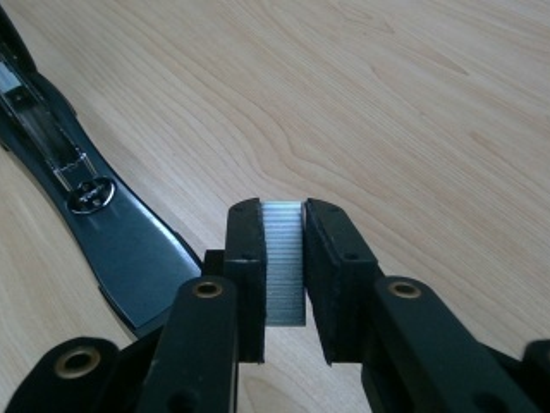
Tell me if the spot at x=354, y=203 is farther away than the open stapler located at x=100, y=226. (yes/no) Yes.
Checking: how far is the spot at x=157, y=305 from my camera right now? Roughly 18.4 cm.
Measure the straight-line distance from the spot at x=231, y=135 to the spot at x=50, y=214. Roughly 12.8 cm.
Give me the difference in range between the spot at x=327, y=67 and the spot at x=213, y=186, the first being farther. Roughly 6.2 cm.
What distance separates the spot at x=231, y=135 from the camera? Roughly 26.2 cm.
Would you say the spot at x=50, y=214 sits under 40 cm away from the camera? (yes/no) Yes.
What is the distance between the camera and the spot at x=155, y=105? Roughly 27.2 cm.
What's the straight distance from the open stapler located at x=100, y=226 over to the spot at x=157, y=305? Roughly 5.9 cm.
